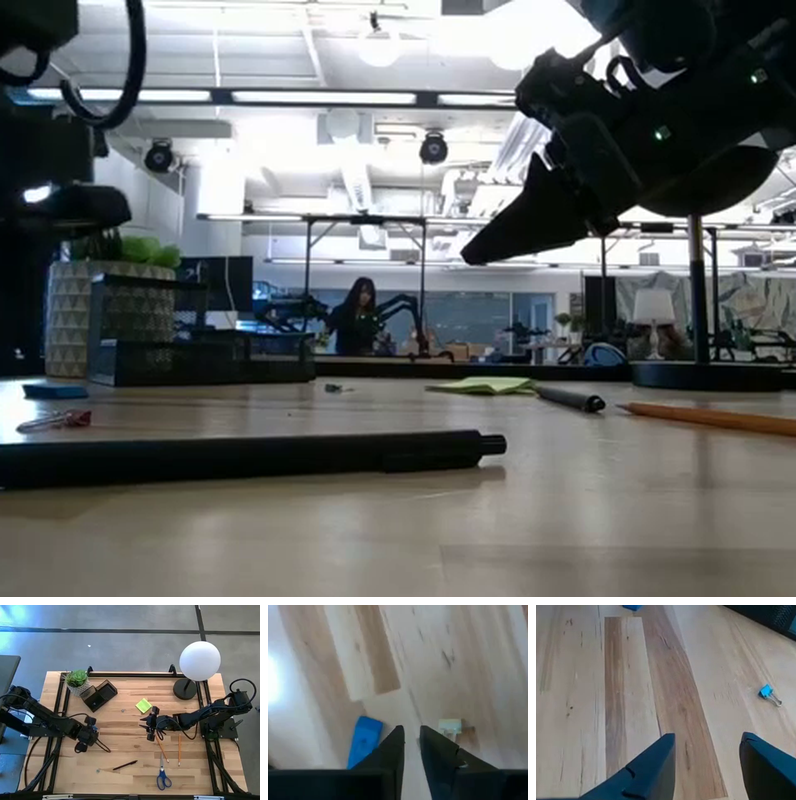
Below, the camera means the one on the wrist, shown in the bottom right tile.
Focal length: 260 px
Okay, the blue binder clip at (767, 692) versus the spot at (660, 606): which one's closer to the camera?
the blue binder clip at (767, 692)
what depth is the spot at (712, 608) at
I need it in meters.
around 0.355m
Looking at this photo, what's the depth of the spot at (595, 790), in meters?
around 0.064m
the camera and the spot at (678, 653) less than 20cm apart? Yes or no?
no
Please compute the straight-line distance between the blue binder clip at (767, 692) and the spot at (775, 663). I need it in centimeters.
around 5.6cm
